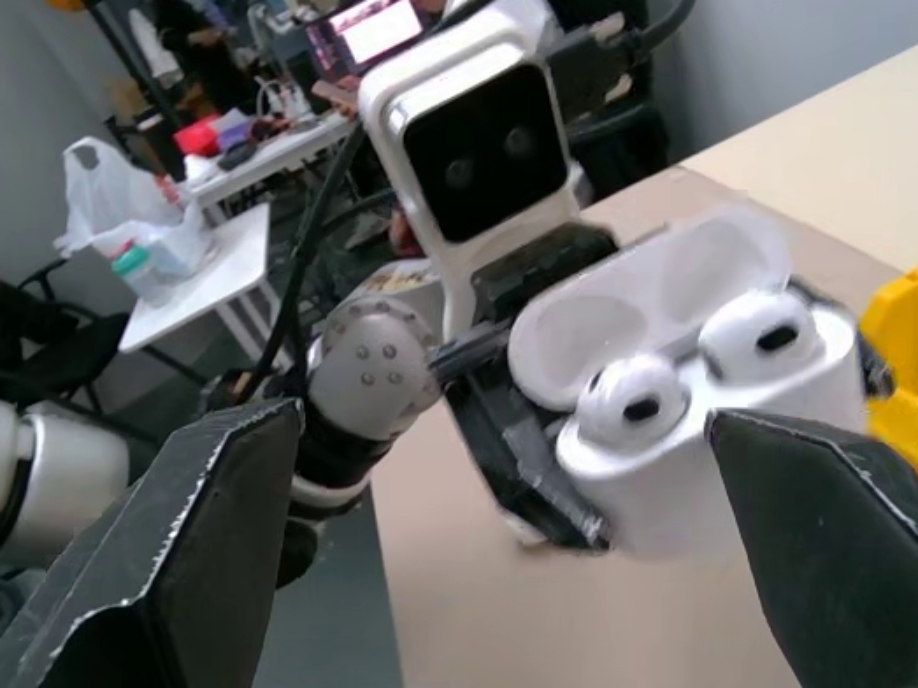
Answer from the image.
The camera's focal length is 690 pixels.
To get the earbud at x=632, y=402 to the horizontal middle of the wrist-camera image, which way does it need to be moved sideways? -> left
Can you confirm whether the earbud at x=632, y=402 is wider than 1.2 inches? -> no
